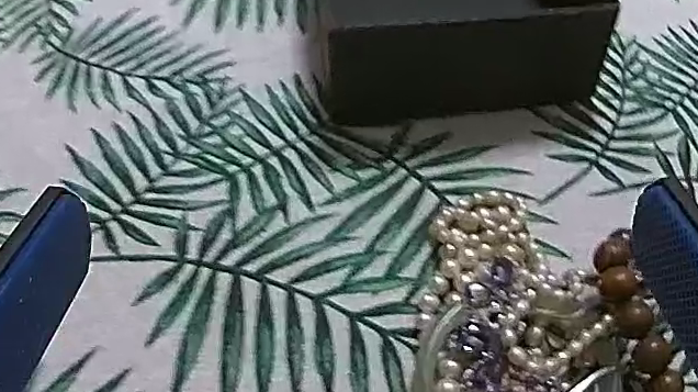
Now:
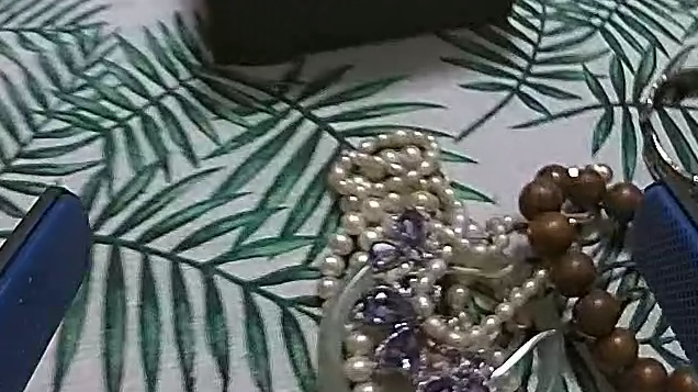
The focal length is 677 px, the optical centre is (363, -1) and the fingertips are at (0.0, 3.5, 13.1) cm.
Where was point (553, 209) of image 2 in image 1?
[621, 264]
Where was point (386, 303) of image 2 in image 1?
[476, 334]
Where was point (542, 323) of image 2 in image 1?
[605, 361]
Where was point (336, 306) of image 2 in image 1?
[432, 337]
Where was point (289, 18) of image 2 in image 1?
[400, 87]
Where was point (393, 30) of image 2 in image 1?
[490, 103]
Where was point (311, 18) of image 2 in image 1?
[419, 88]
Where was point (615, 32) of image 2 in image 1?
[685, 114]
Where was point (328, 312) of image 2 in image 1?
[424, 341]
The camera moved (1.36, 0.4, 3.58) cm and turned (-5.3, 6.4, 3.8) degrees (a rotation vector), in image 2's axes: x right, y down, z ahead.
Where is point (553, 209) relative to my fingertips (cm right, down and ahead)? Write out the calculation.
Same point in image 1: (621, 264)
Lens distortion: too large to triangulate
Depth by eye ≈ 19.0 cm
Right of the camera ≈ 5.7 cm
Down from the camera ≈ 6.3 cm
Offset = (right, down, depth) - fingertips = (5.7, 6.3, 19.0) - (0.0, 3.5, 13.1) = (5.7, 2.8, 5.9) cm
Is that point where the fingertips would close? no
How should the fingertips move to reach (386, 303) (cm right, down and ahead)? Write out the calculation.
Same point in image 1: (476, 334)
Lens distortion: too large to triangulate
Depth by eye ≈ 16.9 cm
Right of the camera ≈ 0.6 cm
Down from the camera ≈ 8.2 cm
Offset = (right, down, depth) - fingertips = (0.6, 8.2, 16.9) - (0.0, 3.5, 13.1) = (0.6, 4.7, 3.8) cm
Is that point where the fingertips would close? no
